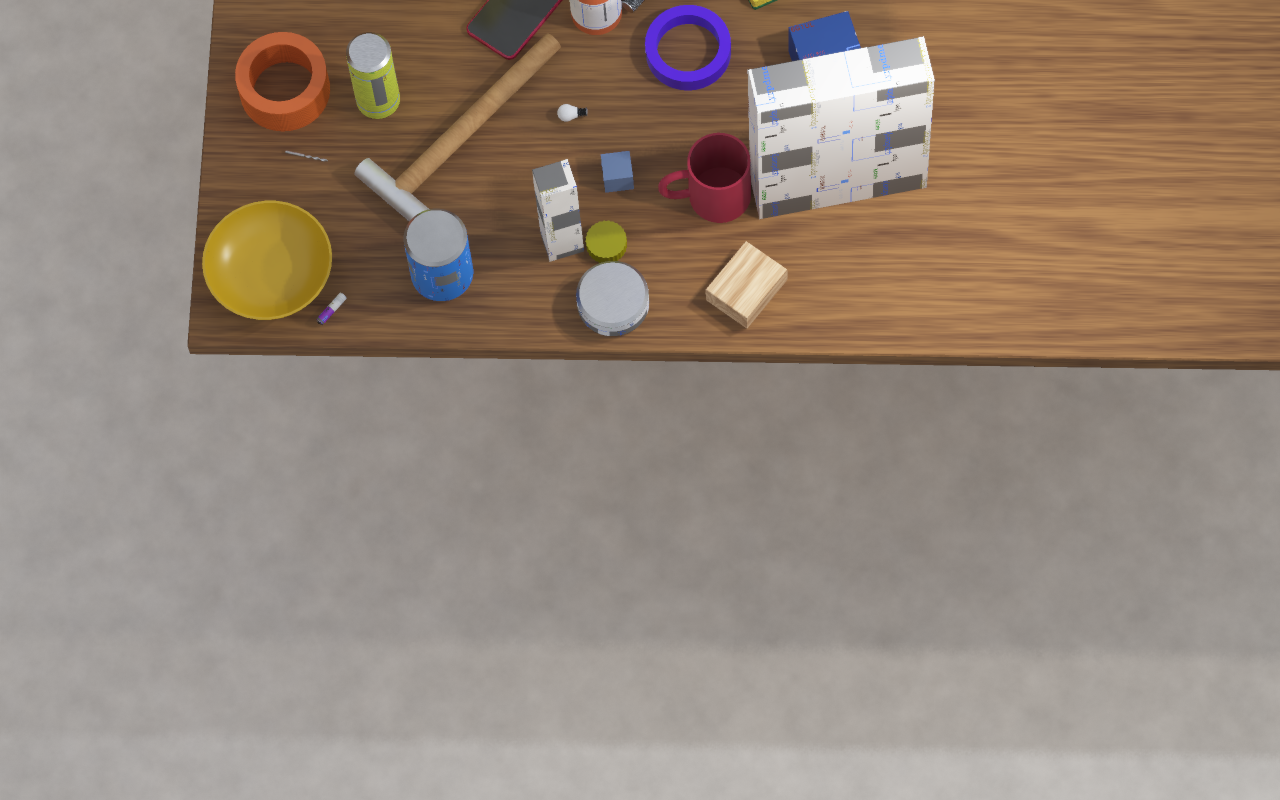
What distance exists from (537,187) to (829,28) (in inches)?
17.27

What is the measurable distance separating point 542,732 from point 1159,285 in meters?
1.095

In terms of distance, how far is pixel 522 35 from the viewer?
198.85 inches

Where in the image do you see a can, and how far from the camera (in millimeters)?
(438, 254), 4835 millimeters

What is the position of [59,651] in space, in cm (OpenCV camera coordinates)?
(-77.0, 33.4, 554.8)

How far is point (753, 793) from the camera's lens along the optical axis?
17.858 feet

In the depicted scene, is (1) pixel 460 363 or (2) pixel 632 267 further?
(1) pixel 460 363

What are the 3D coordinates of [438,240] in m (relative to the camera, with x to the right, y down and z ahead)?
(-0.233, -0.185, 4.842)

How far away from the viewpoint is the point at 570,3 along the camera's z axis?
5.026 m

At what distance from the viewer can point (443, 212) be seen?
4855 mm

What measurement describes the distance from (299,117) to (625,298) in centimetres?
46.1

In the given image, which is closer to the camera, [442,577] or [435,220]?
[435,220]

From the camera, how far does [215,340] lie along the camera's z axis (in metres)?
4.924

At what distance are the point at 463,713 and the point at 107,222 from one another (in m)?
0.875

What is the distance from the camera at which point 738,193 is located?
4.899m

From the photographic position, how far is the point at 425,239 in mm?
4843

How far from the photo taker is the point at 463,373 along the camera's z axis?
567.7cm

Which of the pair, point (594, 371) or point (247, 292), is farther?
point (594, 371)
